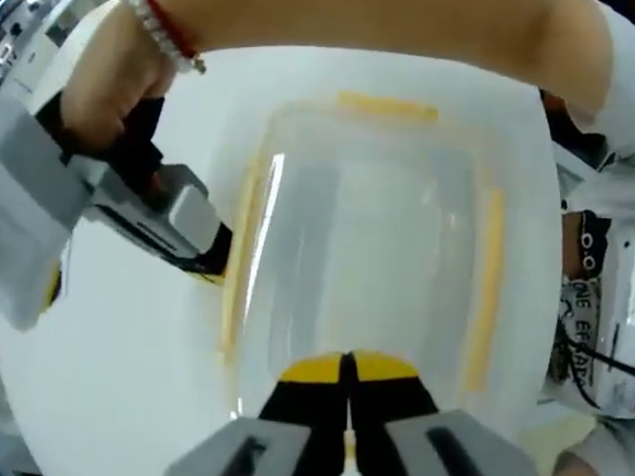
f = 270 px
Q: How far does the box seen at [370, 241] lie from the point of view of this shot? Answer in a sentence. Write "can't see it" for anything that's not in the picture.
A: The camera's distance to the box seen at [370, 241] comes out to 21.0 cm.
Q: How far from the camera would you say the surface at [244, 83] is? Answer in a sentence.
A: From the look of it, the surface at [244, 83] is 24.3 cm from the camera.
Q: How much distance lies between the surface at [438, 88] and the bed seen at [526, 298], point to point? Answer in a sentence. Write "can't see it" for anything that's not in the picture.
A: can't see it
